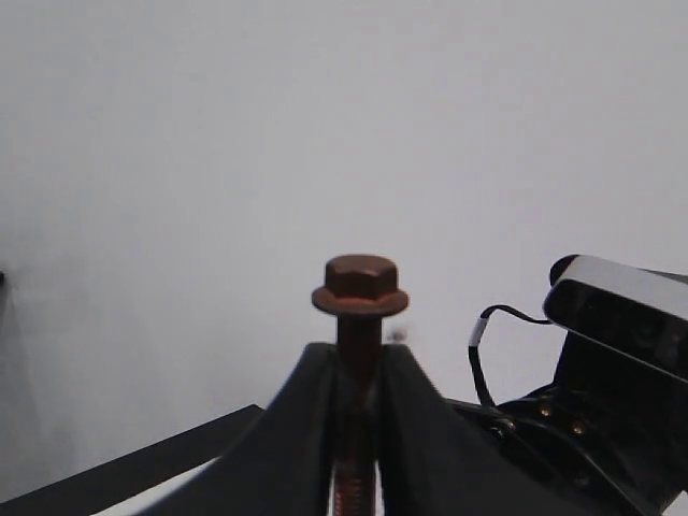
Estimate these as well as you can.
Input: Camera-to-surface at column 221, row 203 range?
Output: 856 mm
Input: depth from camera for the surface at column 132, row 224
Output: 967 mm
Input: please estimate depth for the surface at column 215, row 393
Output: 899 mm
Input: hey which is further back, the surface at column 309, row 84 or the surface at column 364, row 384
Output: the surface at column 309, row 84
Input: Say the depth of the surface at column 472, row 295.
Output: 653 mm
